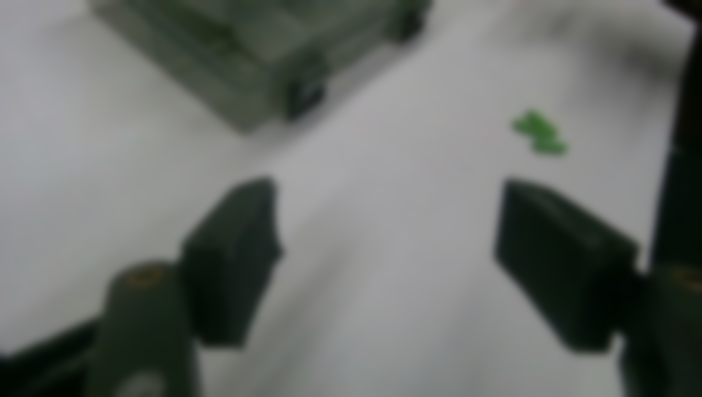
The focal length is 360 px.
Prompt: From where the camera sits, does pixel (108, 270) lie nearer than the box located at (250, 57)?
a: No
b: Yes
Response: b

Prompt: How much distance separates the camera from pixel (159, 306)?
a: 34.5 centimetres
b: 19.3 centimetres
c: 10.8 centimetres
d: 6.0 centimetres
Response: d

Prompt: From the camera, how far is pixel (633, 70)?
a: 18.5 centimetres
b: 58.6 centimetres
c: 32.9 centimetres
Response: c

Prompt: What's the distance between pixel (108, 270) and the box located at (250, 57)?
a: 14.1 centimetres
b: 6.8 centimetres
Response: a

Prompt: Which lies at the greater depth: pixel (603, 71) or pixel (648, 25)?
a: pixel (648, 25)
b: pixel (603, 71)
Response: a

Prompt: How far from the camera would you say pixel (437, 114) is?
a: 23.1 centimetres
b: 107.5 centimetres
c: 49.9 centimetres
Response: a

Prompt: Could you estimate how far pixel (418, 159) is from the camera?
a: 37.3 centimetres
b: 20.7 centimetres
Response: b

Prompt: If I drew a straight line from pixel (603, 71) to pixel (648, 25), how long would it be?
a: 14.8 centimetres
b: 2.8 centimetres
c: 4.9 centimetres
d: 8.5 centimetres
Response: a

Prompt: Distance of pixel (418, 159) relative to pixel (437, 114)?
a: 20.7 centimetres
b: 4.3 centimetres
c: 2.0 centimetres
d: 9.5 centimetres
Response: b

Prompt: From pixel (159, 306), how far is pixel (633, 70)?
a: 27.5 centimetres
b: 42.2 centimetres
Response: b

